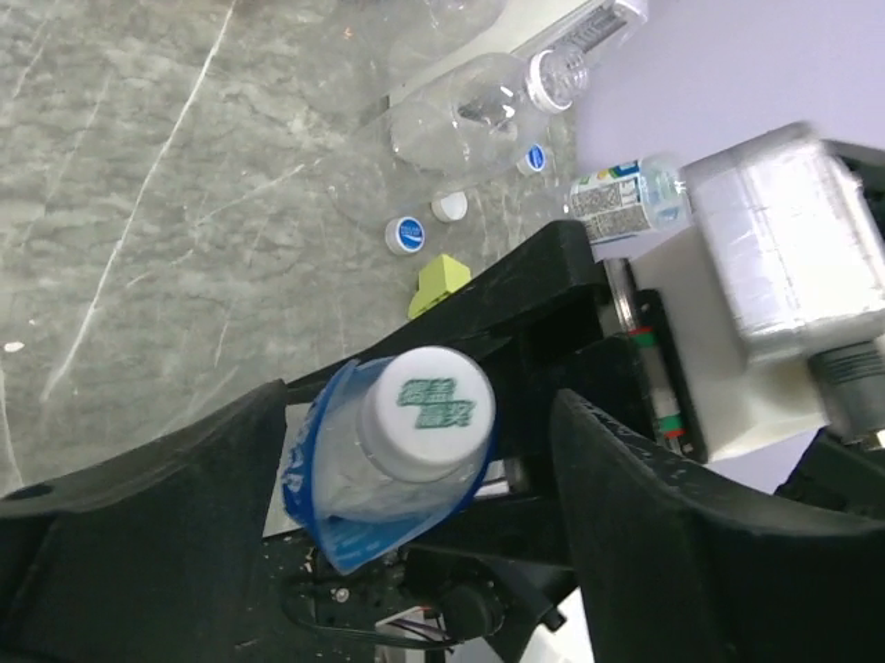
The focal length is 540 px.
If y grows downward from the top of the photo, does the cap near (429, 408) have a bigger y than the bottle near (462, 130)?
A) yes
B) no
A
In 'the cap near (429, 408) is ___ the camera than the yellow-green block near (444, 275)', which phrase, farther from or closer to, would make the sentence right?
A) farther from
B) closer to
B
